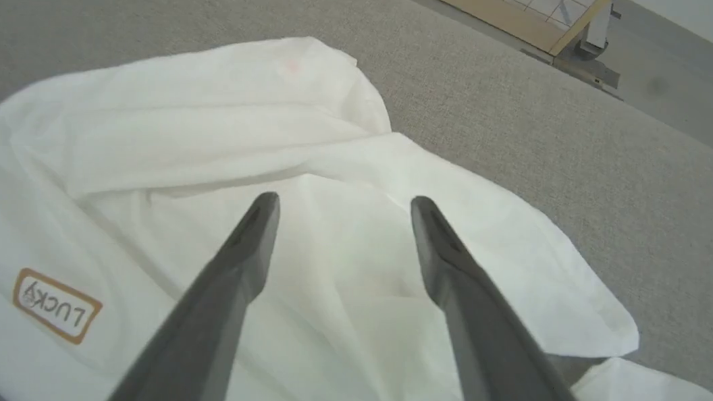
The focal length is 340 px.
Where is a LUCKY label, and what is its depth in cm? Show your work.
Pixel: (56, 306)
Edge pixels: (41, 322), (64, 284)
Span in pixels = sqrt((64 - 41)**2 + (322 - 284)**2) = 44 px
Physical span ~ 2.2 cm
Depth = focal length * physical span / span in pixels = 340 * 2.2 / 44 = 17.0 cm
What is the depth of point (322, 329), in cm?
16.2
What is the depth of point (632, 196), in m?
0.218
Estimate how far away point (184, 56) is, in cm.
22.1
